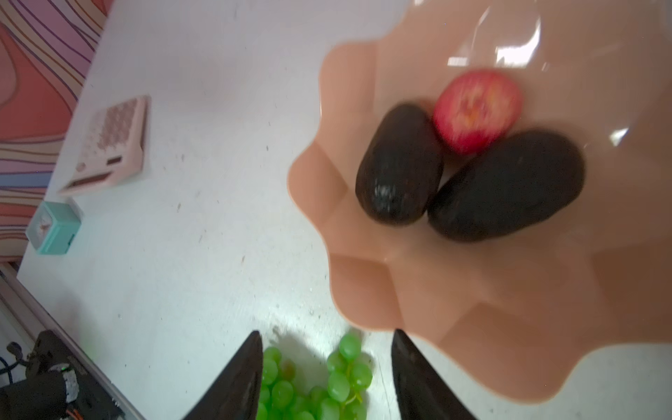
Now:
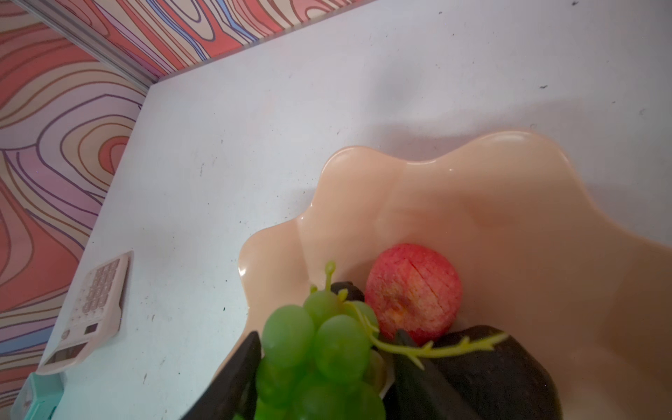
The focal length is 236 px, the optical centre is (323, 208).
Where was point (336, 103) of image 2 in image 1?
out of view
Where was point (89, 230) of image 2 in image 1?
[80, 75]
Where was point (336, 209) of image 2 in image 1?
[418, 36]
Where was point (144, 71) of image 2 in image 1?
out of view
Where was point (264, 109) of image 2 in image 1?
out of view
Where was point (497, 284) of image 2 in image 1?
[544, 117]
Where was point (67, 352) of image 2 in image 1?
[88, 180]
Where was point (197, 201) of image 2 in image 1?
[231, 46]
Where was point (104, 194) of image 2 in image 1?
[96, 37]
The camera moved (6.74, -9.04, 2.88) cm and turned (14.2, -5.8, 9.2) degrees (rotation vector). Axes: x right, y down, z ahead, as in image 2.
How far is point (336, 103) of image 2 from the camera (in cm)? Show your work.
In image 1: out of view, so can't triangulate
Estimated depth ≈ 26.7 cm
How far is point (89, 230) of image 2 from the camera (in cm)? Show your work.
In image 1: (80, 75)
Lens distortion: small, but non-square pixels can throw off triangulation
Estimated depth ≈ 52.8 cm
